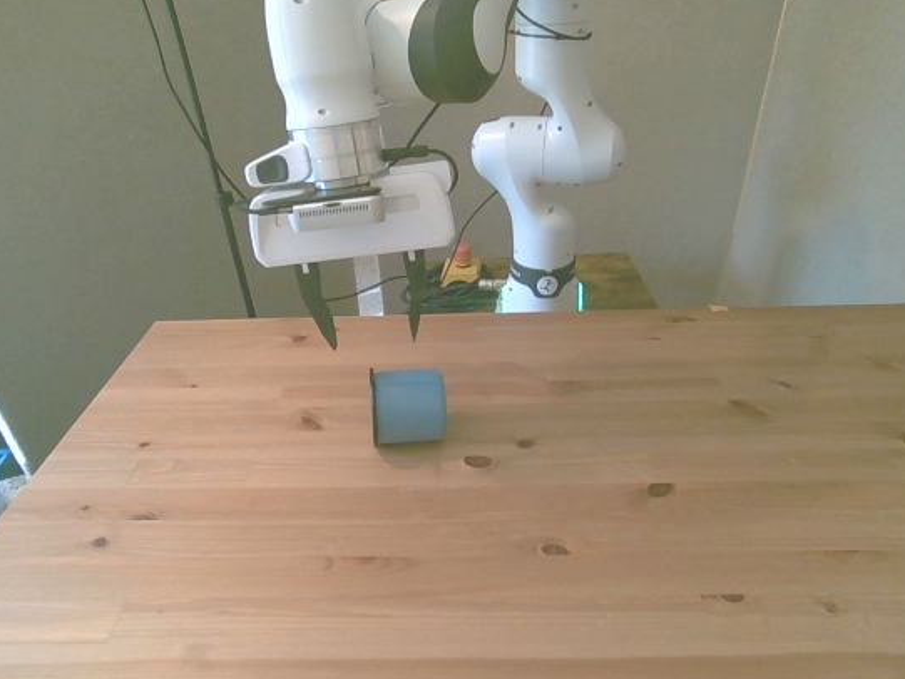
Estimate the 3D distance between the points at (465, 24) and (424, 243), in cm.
19.3
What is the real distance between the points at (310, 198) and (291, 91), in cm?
9.5
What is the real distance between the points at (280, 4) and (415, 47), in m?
0.12
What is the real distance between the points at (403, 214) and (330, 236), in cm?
7.5
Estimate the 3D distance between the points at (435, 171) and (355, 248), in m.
0.11
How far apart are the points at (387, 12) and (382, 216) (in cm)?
17.9
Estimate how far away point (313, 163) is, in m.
0.58
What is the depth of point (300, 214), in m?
0.63
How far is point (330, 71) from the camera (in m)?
0.55
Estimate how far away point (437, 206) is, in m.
0.61
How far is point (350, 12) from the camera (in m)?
0.55
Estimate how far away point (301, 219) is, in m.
0.62
